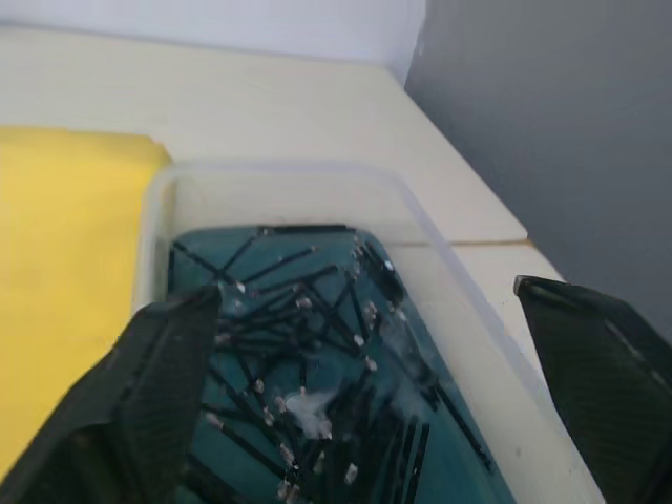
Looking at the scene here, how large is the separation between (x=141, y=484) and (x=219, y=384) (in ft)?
0.392

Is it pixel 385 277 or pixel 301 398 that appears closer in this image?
pixel 301 398

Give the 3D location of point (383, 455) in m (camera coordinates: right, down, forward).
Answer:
(0.020, 0.085, 0.168)

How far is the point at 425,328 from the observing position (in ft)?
0.724

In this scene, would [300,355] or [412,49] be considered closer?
[300,355]

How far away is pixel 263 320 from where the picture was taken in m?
0.203

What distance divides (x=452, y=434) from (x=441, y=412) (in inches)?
0.41

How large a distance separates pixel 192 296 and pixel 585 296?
0.258 ft

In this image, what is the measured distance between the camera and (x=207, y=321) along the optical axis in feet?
0.292

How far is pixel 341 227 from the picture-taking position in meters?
0.262

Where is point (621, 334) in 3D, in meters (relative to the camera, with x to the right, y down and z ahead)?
(0.047, 0.014, 0.067)

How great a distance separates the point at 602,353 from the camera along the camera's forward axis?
7.0 cm

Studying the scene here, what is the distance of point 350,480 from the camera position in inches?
6.23

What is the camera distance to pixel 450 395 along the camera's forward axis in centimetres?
19.4

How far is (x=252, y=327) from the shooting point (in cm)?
19.9

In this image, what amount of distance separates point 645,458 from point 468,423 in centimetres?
13.3

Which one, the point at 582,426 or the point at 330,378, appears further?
the point at 330,378
